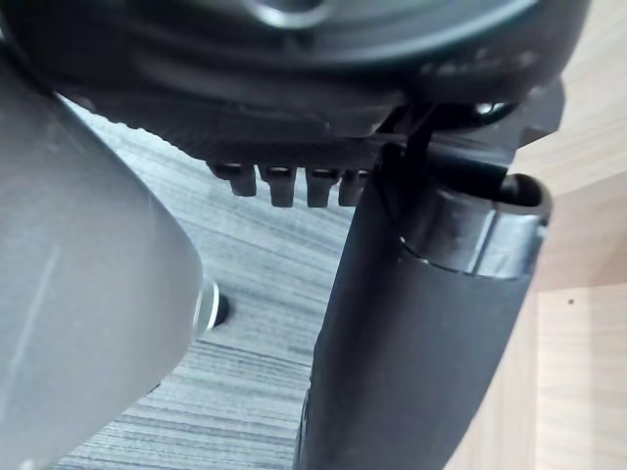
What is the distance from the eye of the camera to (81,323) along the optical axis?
73mm

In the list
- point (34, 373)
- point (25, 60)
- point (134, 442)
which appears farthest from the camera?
point (134, 442)

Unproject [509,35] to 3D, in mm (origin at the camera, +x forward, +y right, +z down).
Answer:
(35, 23, -26)

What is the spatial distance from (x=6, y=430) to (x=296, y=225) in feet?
1.803

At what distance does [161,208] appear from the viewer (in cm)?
12.2

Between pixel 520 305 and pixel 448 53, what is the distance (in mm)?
37

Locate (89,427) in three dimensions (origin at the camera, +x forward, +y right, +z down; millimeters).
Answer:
(90, -73, 55)

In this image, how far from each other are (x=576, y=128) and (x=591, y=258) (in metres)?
0.270

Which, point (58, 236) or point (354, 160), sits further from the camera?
point (354, 160)

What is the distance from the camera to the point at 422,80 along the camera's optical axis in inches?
1.59

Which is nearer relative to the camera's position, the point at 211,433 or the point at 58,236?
the point at 58,236

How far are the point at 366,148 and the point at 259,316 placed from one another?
49.5 cm

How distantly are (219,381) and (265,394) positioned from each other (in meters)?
0.082

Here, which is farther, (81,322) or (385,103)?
(81,322)

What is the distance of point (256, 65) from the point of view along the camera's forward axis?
39 millimetres

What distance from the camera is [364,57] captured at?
0.037m

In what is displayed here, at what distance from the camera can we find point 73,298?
6.9cm

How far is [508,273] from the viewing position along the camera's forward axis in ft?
0.131

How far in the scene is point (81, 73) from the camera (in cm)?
4.1

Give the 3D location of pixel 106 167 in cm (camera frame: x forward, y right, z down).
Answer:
(7.7, -5.8, -2.2)

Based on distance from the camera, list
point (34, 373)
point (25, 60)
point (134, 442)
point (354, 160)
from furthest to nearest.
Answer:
1. point (134, 442)
2. point (354, 160)
3. point (34, 373)
4. point (25, 60)

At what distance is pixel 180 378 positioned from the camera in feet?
1.531

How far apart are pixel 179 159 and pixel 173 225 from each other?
474 millimetres
